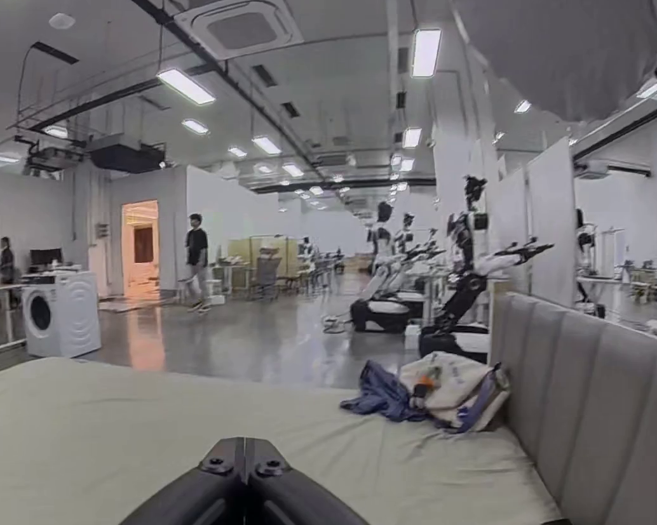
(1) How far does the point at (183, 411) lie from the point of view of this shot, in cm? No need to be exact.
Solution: 96
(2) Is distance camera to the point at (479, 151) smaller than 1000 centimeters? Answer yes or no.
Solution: yes
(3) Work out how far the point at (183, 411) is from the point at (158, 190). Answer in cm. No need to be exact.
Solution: 731
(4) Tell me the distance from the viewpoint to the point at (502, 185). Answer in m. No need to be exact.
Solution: 3.98
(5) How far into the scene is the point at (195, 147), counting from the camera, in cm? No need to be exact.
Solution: 780
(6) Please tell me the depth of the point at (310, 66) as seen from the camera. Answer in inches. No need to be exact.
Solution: 282
